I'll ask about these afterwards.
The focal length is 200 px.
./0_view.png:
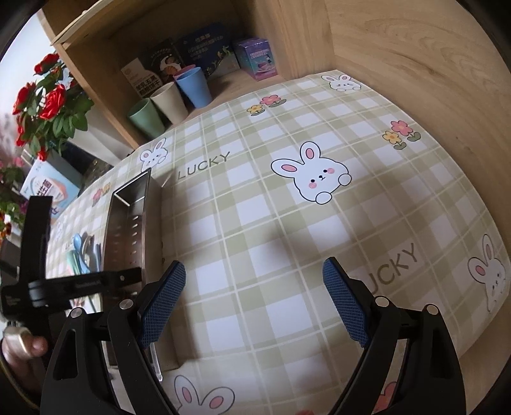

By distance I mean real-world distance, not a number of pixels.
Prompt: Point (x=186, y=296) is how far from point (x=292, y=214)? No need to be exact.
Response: 15 centimeters

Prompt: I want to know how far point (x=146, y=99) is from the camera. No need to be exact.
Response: 38 centimeters

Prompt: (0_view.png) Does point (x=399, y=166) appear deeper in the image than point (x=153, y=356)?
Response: yes

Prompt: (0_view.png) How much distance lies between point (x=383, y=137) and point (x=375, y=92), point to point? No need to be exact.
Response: 15 centimeters

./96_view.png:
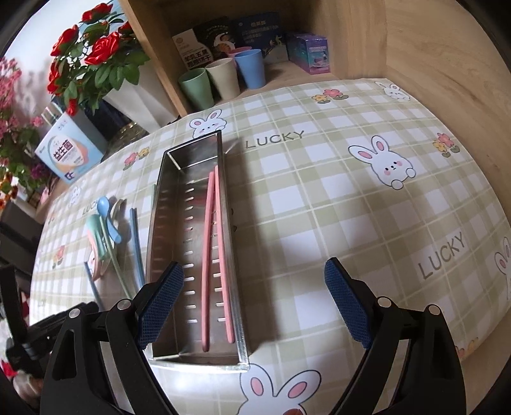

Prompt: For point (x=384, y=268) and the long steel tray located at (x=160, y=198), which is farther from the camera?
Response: the long steel tray located at (x=160, y=198)

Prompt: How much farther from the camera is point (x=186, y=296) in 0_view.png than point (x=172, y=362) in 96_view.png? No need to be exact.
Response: 8 centimeters

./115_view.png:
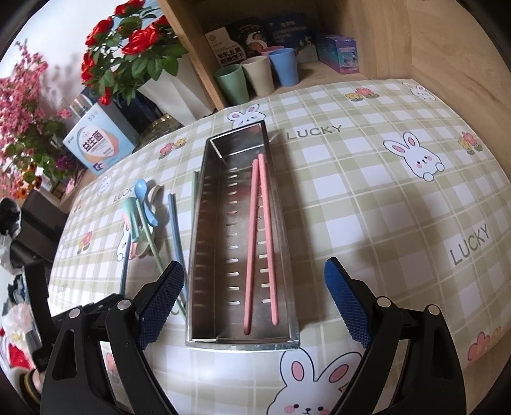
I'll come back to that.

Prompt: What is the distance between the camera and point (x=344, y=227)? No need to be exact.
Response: 19 centimeters

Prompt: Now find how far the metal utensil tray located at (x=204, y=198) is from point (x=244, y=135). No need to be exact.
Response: 12 centimeters

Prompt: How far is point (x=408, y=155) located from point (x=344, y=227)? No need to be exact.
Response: 16 centimeters

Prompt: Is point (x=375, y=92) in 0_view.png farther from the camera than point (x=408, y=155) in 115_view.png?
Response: yes

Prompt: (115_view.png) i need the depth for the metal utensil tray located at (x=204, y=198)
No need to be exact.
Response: 23 centimeters

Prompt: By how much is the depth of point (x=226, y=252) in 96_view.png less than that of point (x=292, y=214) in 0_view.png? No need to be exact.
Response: 4 centimeters

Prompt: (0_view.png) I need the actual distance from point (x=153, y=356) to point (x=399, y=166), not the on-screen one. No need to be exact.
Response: 35 centimeters

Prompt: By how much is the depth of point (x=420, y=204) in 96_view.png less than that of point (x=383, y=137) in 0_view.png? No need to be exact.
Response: 5 centimeters

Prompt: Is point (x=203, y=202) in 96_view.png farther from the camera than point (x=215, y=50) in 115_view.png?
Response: no

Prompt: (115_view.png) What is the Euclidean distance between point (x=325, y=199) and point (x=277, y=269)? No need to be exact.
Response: 10 centimeters

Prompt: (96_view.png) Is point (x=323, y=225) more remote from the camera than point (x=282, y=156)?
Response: no

